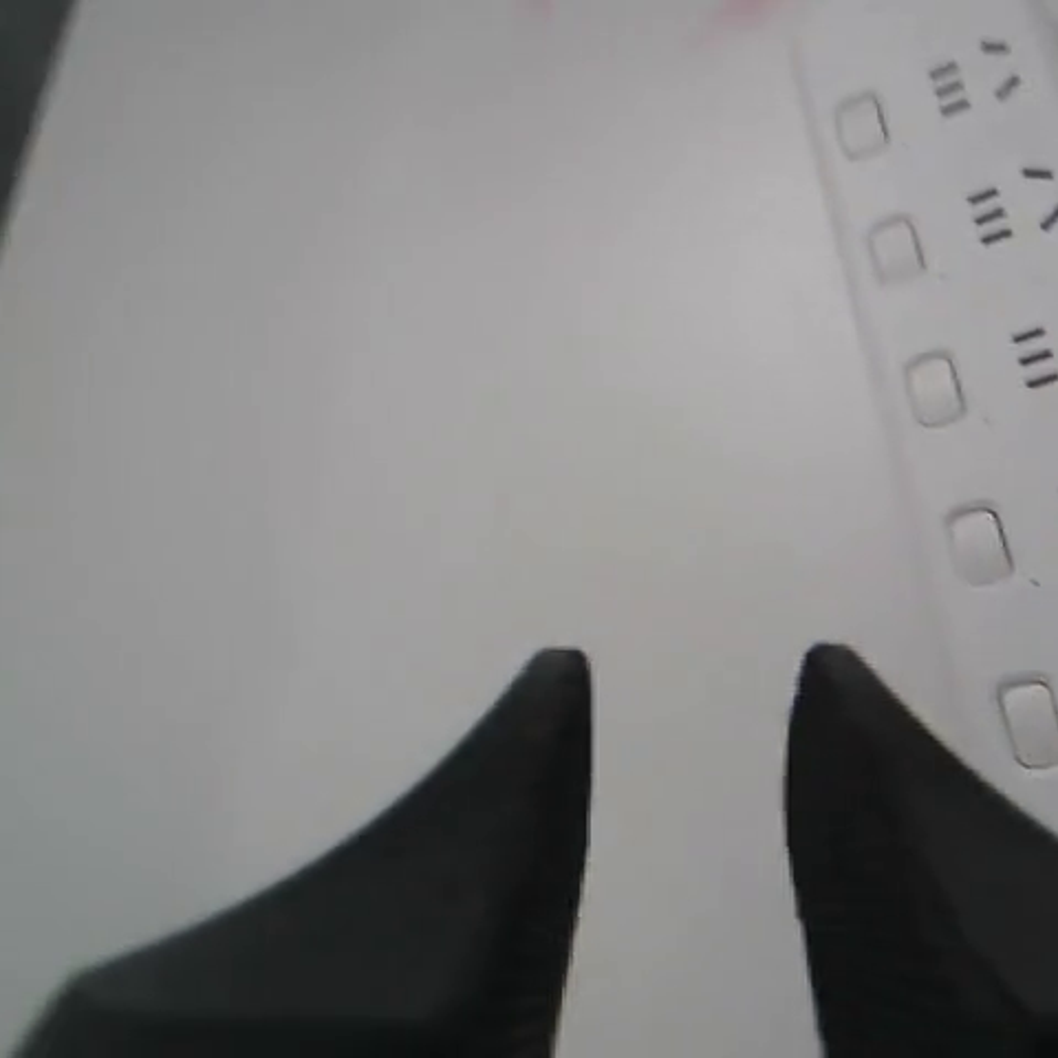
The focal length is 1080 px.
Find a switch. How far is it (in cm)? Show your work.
Position in the image: (1028, 706)
Opposite edges: (1023, 685), (1046, 768)
Size in pixels = √((1046 − 1023)² + (768 − 685)²) = 86 px
Real size ≈ 1.8 cm
Distance = focal length × real size ÷ size in pixels = 1080 × 1.8 ÷ 86 = 22.6 cm
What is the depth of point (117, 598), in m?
0.443
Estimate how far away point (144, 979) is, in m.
0.057
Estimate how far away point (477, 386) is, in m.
0.393
